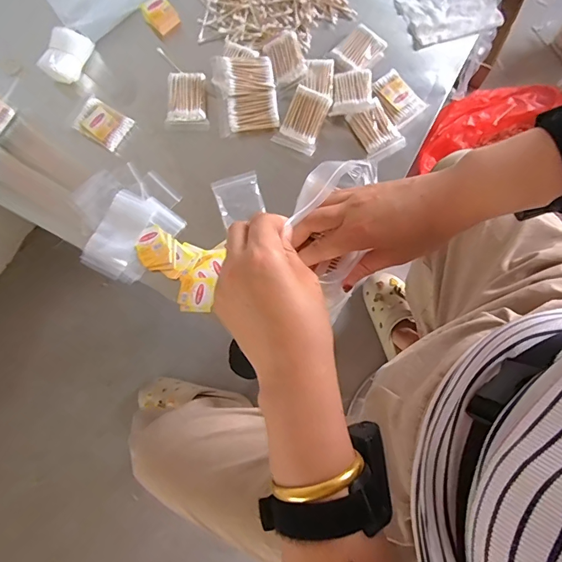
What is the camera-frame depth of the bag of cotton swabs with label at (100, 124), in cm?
61.8
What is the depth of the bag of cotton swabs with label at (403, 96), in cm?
62.0
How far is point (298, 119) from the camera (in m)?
0.602
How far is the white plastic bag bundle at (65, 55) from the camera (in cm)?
62.8
